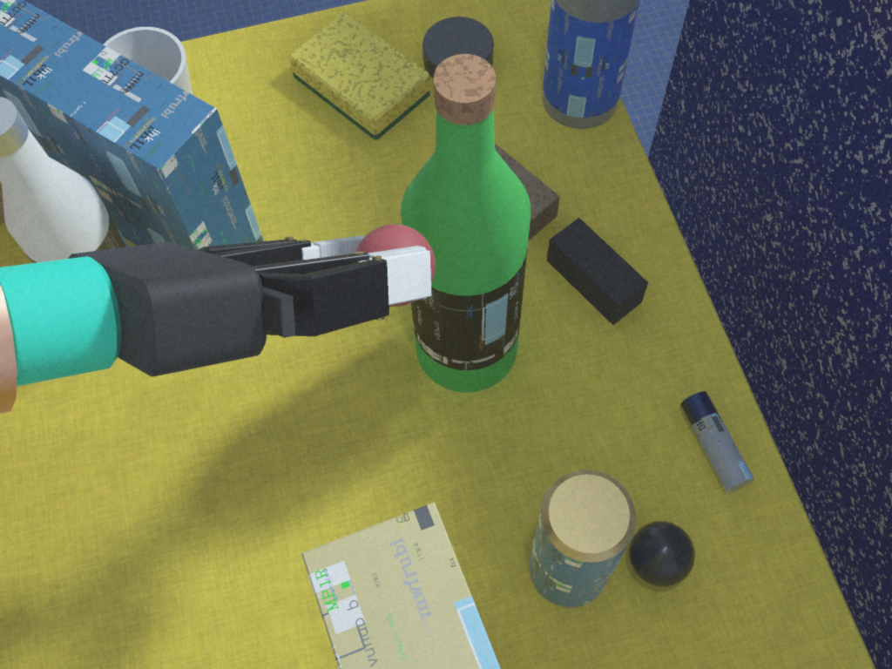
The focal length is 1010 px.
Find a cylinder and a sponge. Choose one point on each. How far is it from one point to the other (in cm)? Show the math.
Cylinder: pixel (456, 41), depth ≈ 85.9 cm
Sponge: pixel (360, 75), depth ≈ 83.8 cm
Offset in the image plane ≈ 8.7 cm
Depth offset = 85.9 − 83.8 = 2.1 cm
Distance = √(offset in the image plane² + depth offset²) = √(8.7² + 2.1²) = 8.9 cm
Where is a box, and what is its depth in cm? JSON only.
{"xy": [125, 133], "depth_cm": 64.3}
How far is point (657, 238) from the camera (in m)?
0.795
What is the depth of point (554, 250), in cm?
76.4
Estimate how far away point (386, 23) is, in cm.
89.8
